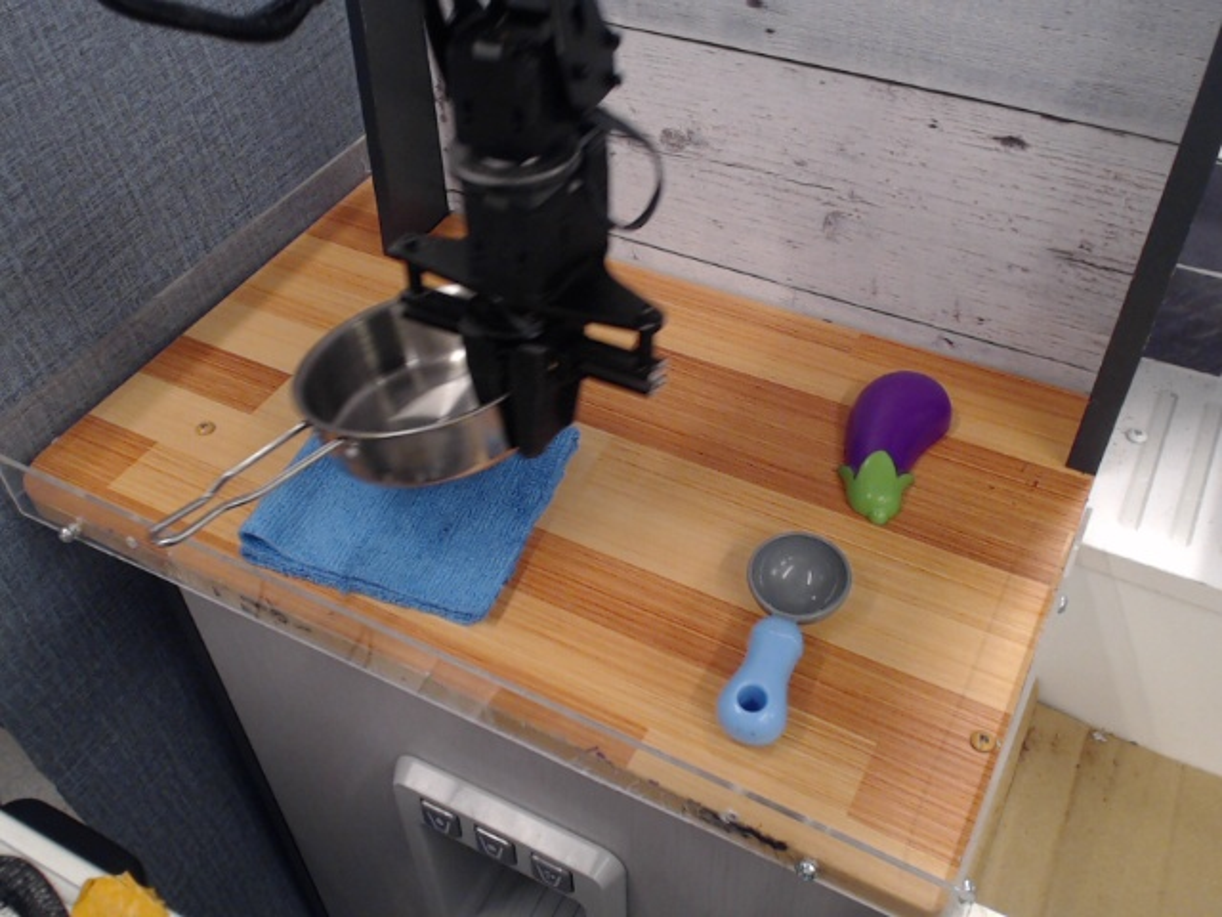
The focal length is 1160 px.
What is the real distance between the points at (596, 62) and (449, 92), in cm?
4.5
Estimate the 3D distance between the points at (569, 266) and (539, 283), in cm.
1.8
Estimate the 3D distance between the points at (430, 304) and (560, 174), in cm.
8.4
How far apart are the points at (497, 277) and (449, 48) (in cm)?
7.3
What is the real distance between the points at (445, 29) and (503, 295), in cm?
8.2
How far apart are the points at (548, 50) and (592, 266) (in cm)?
8.0
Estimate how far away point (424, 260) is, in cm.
38.9
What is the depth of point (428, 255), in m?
0.390
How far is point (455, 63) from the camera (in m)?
0.328
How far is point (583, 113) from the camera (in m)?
0.339
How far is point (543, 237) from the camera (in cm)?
35.7
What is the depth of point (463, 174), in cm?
34.2
